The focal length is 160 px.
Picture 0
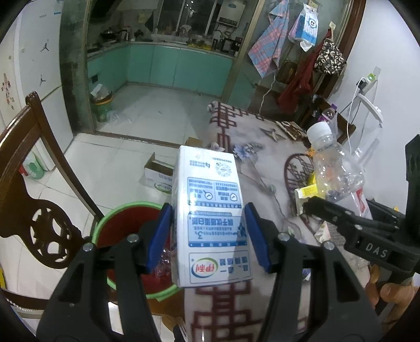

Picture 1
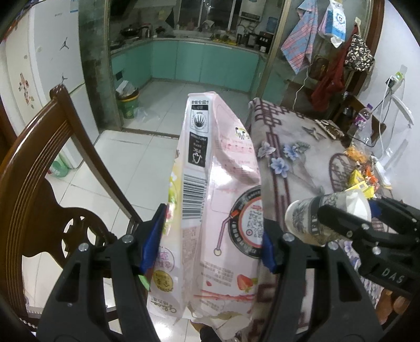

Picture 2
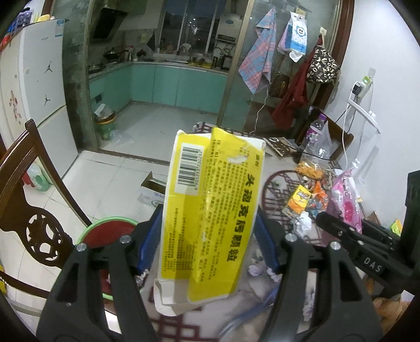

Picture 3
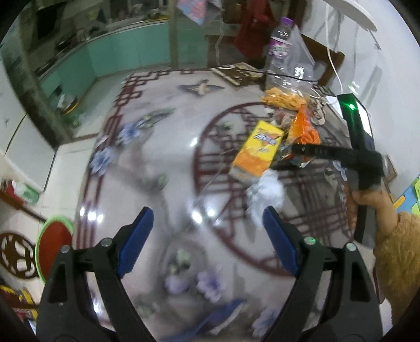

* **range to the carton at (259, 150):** 274 millimetres.
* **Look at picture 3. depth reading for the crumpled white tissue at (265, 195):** 219 millimetres.
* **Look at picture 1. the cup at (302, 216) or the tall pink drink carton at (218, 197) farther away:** The cup.
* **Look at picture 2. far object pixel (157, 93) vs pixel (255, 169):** Pixel (157, 93).
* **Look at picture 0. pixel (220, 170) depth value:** 134 millimetres.
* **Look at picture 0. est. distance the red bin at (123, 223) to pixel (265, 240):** 432 millimetres.
